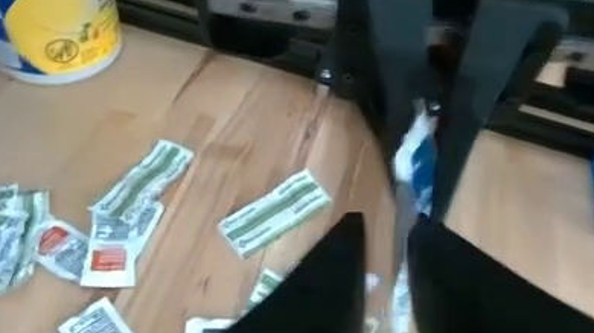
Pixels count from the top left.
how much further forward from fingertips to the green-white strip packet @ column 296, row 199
25.5 centimeters
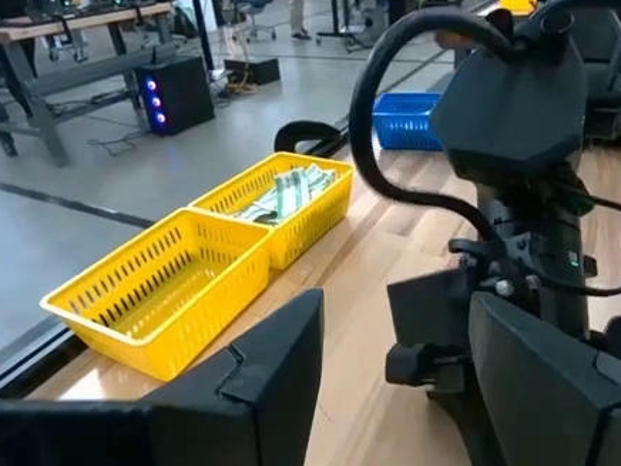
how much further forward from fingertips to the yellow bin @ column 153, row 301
27.6 centimeters
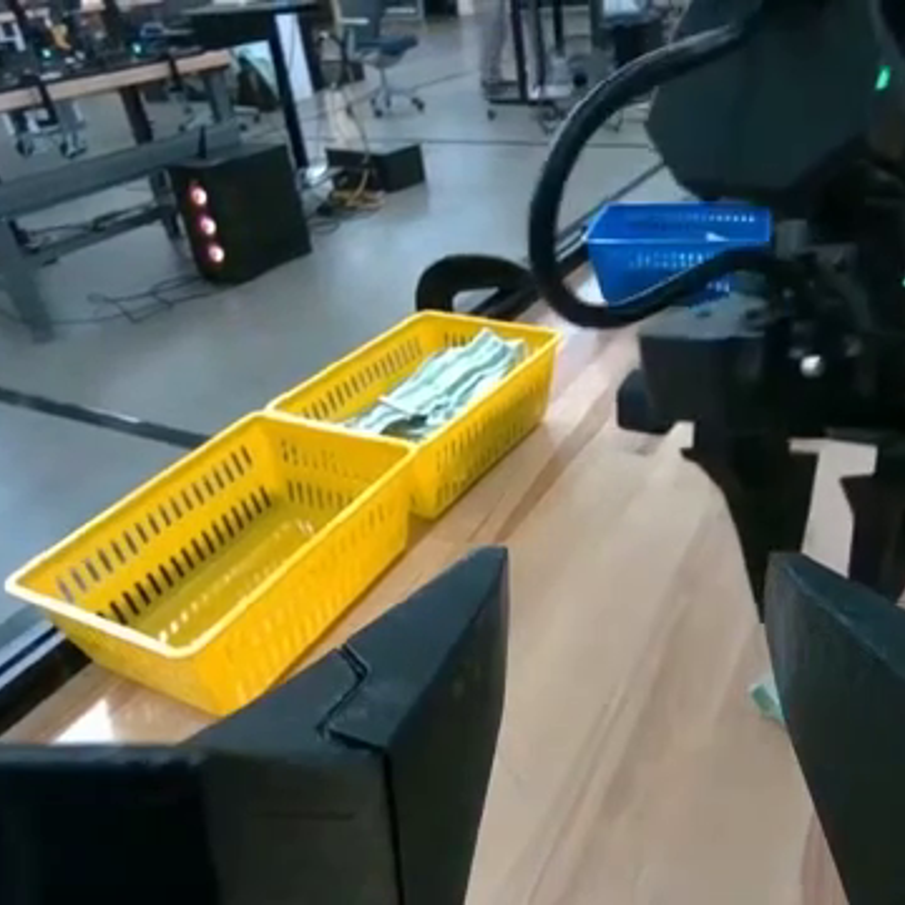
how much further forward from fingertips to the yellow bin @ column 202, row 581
27.2 centimeters
